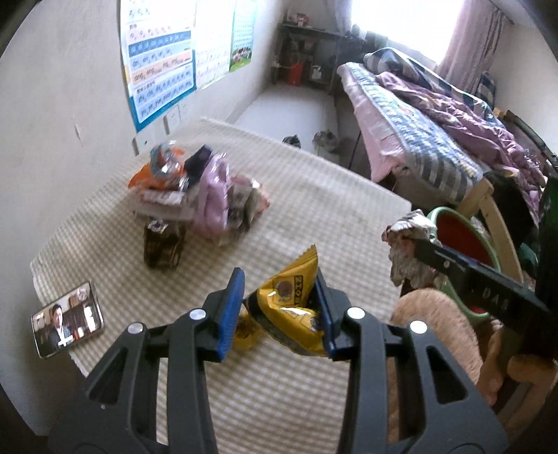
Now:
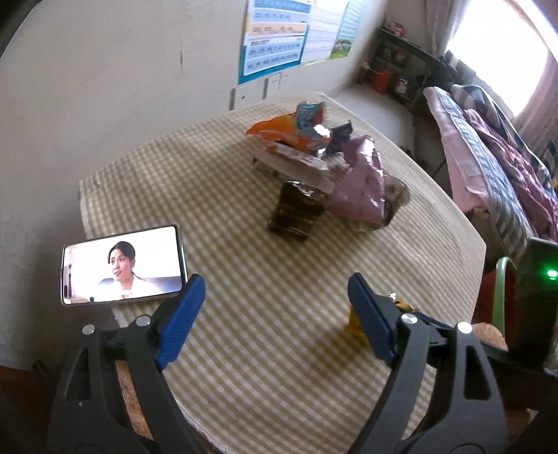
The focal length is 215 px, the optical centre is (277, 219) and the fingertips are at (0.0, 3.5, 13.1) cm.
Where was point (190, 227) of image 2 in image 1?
[99, 280]
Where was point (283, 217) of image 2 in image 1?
[153, 254]
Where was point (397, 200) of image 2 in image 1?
[249, 204]
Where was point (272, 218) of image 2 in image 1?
[145, 258]
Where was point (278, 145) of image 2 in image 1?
[145, 192]
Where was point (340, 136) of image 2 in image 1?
[202, 161]
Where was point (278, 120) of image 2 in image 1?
[145, 169]
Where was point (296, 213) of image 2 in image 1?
[162, 247]
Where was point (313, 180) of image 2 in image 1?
[175, 213]
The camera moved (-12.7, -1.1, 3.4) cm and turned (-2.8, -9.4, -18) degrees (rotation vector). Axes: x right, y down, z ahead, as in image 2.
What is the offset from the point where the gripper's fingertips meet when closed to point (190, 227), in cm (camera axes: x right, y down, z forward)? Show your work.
Match in image 1: (99, 280)
Lens distortion: too large to triangulate
Depth ≈ 21.9 cm
Right of the camera ≈ -9.4 cm
Down from the camera ≈ 0.9 cm
From the fingertips = (right, down, depth) - fingertips = (-9.4, 0.9, 21.9) - (0.0, 3.5, 13.1) = (-9.4, -2.6, 8.8) cm
Between the fingers? no
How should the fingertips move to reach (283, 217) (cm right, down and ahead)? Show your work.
Match in image 1: (153, 254)
Lens distortion: too large to triangulate
Depth ≈ 22.1 cm
Right of the camera = (x - centre x) · depth / focal length = (283 - 277) · 22.1 / 215 = 0.6 cm
Down from the camera = (y - centre y) · depth / focal length = (217 - 219) · 22.1 / 215 = -0.2 cm
From the fingertips = (right, down, depth) - fingertips = (0.6, -0.2, 22.1) - (0.0, 3.5, 13.1) = (0.6, -3.7, 9.0) cm
Between the fingers? no
